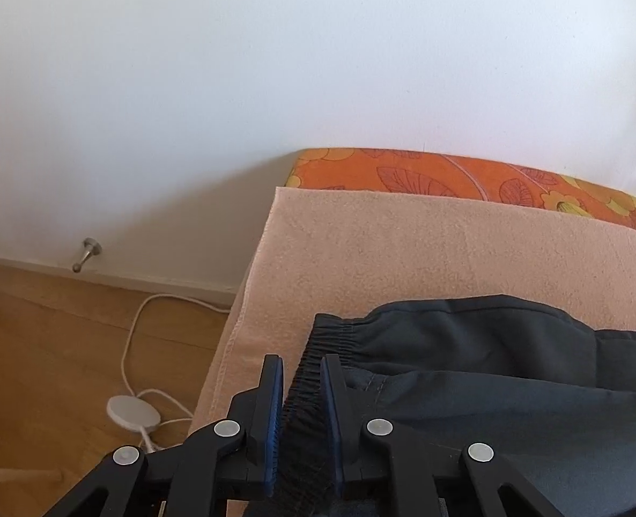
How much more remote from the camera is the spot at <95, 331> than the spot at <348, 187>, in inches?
11.3 inches

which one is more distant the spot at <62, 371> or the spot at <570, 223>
the spot at <62, 371>

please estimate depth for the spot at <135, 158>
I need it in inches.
15.2 inches

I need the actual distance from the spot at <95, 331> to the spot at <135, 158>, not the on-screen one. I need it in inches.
16.2 inches

